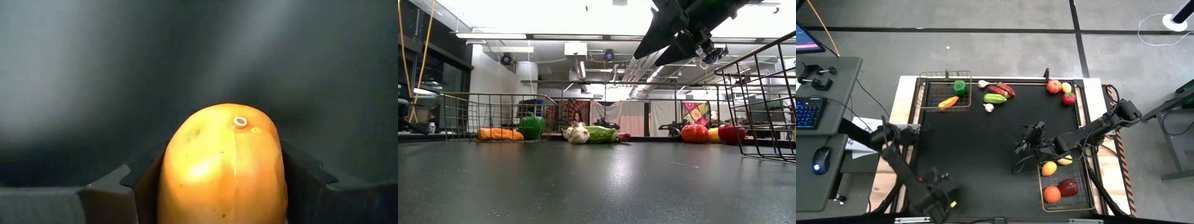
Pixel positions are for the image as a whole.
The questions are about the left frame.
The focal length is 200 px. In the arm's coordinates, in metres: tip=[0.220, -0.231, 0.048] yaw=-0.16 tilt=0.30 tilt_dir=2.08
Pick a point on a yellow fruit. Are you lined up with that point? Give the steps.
Yellow fruit: at (221, 171)
Going straight down, the gripper lands at: (219, 149)
Gap right in the picture ≈ 0.005 m
Gap up in the picture ≈ 0.006 m, after correcting for the viewing angle (in raw pixels, the point is below the landing spot)
Picture right, in the arm's axes = (cos(yaw), sin(yaw)) = (cos(-0.16), sin(-0.16)) = (0.987, -0.159)
Picture up, in the arm's axes = (-sin(yaw), cos(yaw)) = (0.159, 0.987)
Move = gap right · picture right + gap up · picture up = 0.005 · (0.987, -0.159) + 0.006 · (0.159, 0.987) = (0.006, 0.005) m
Target = tip + move = (0.220, -0.231) + (0.006, 0.005) = (0.226, -0.226) m
Distance to move = √(0.006² + 0.005²) = 0.008 m
Lined up (within 0.02 m)? 0.008 < 0.02, so yes
